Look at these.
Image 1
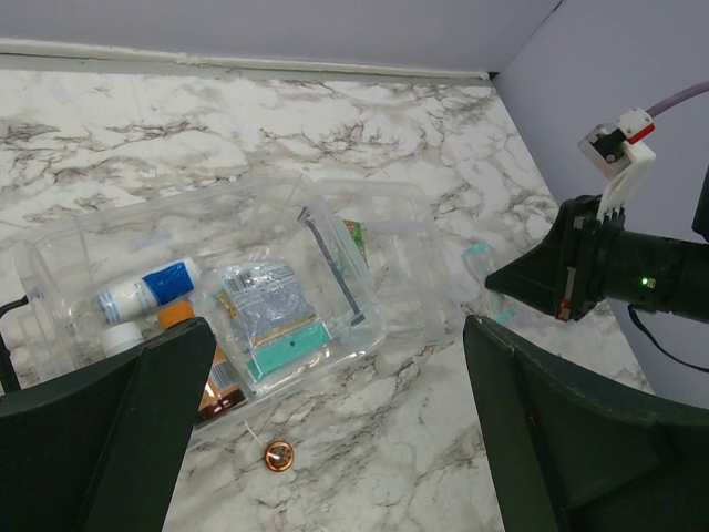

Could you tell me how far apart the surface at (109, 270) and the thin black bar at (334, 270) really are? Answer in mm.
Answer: Around 201 mm, point to point.
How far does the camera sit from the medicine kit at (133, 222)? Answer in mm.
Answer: I'd say 411 mm.
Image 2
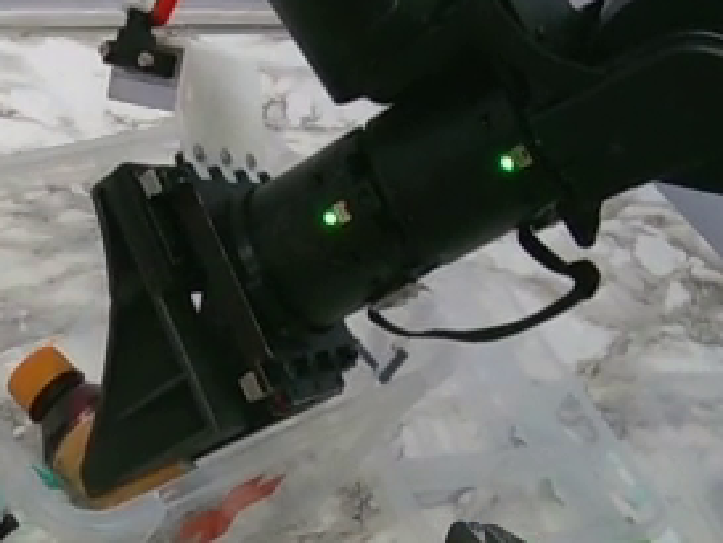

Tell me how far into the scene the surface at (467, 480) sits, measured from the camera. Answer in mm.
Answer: 575 mm, roughly.
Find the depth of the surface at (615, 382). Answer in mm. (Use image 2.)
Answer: About 701 mm.
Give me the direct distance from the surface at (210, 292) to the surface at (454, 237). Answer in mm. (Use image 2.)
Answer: About 84 mm.
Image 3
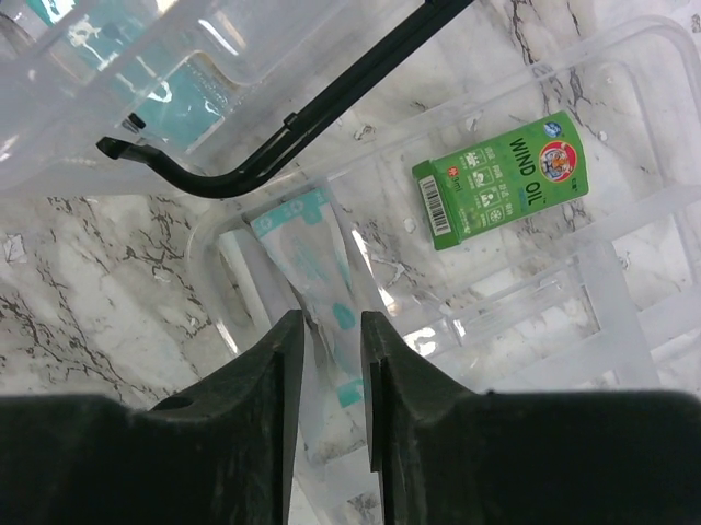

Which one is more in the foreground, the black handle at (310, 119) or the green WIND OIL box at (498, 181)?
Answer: The closer one is the black handle.
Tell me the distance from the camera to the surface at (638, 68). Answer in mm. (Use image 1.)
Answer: Its depth is about 617 mm.
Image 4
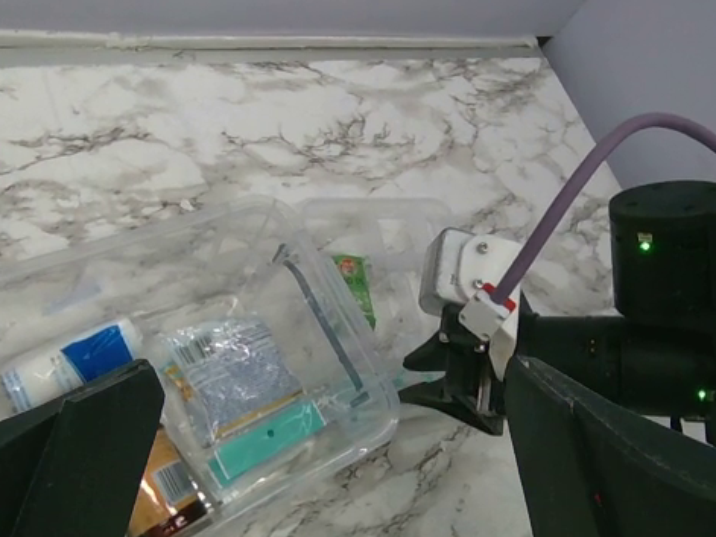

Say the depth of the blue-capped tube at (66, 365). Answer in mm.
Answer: Close to 361 mm.
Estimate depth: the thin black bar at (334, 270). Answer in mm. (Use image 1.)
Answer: Roughly 400 mm.
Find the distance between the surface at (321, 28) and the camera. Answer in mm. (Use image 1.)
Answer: Its depth is about 562 mm.
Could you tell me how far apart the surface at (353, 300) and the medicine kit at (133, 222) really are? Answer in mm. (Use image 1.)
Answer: I'd say 225 mm.
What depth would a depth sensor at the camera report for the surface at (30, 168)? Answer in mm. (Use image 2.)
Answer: 448 mm, roughly.
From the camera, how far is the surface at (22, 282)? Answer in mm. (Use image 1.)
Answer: The surface at (22, 282) sits about 259 mm away.
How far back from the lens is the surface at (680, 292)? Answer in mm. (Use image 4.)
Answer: 292 mm or so.
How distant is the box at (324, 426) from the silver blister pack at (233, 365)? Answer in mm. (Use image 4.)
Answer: It's about 92 mm.
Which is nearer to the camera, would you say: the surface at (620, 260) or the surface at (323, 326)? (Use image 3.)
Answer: Should be the surface at (323, 326).
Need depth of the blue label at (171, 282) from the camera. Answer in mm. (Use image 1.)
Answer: Approximately 373 mm.
